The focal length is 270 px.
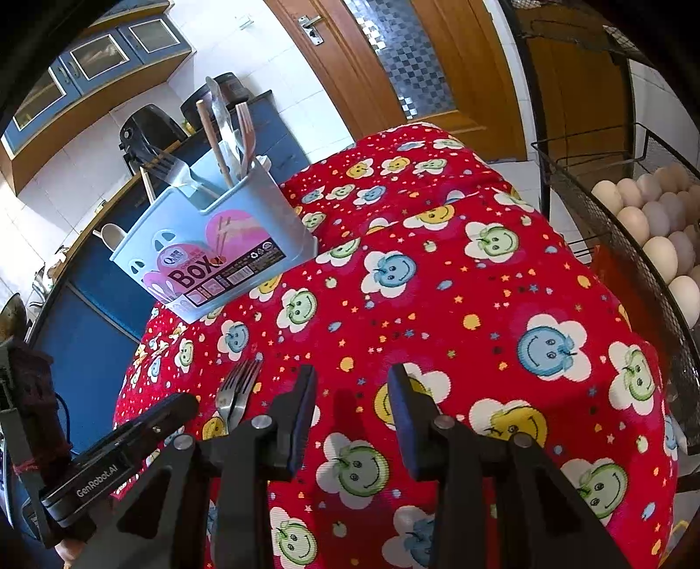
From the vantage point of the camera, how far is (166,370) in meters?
0.248

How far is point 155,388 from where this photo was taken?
0.820 ft

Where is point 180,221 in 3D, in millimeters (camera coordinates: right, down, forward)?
(-140, -68, 181)

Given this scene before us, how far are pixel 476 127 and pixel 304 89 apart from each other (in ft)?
2.822

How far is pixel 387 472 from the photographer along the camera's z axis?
0.351ft

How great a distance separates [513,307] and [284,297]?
0.167 meters

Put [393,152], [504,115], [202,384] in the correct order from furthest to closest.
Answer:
[504,115], [393,152], [202,384]

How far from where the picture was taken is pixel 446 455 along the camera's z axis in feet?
0.212

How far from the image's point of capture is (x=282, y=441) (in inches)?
2.82

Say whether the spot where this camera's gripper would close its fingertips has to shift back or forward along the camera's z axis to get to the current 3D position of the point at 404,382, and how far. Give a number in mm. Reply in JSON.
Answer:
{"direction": "back", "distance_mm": 26}

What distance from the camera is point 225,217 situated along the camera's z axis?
19.0 cm

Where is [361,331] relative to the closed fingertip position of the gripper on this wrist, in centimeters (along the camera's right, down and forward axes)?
(0.5, -2.0, 3.5)

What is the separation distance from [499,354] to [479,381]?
0.053 feet

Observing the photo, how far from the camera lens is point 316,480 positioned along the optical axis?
0.389 feet

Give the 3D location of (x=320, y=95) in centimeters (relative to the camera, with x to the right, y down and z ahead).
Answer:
(-14.9, -103.3, 102.9)

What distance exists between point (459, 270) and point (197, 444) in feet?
0.519

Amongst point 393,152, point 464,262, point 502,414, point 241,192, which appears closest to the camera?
point 502,414

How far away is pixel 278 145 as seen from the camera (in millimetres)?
1120

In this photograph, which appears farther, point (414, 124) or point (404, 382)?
point (414, 124)

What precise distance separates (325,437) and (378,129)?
4.497 feet

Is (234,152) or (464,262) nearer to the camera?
(464,262)

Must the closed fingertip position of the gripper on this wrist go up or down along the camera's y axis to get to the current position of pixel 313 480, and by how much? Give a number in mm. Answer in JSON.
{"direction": "down", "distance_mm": 57}

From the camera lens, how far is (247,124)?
0.149 meters

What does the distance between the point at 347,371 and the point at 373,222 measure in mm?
139

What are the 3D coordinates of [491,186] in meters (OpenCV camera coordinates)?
(0.123, -0.102, 0.194)

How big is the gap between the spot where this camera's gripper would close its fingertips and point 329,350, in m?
0.042

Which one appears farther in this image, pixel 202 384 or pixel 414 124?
pixel 414 124
